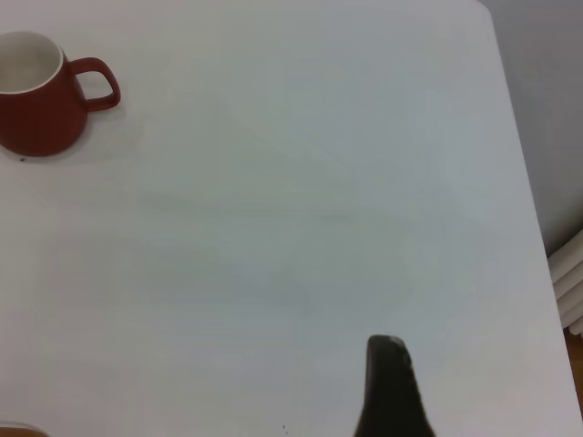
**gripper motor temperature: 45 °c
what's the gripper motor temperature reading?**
the gripper motor is at 45 °c.

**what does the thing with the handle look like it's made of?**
glazed ceramic, probably

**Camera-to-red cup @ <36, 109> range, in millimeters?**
482 mm

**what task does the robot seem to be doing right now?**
not clear, nothing is being held

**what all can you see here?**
a dark red mug on a white table, a black gripper finger at the bottom edge, and a bit of something orange-brown in the bottom left corner.

